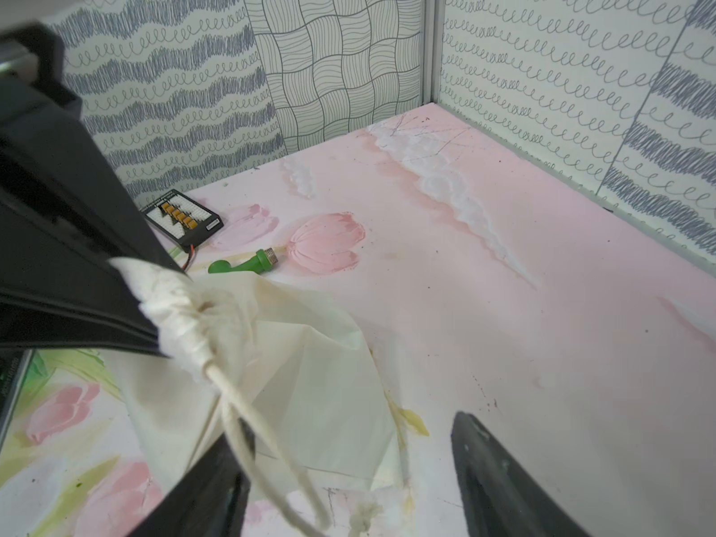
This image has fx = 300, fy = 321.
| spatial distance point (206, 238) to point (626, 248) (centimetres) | 54.0 |
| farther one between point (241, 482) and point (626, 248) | point (626, 248) |
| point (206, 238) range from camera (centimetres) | 44.3 |
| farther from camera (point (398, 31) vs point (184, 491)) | point (398, 31) |
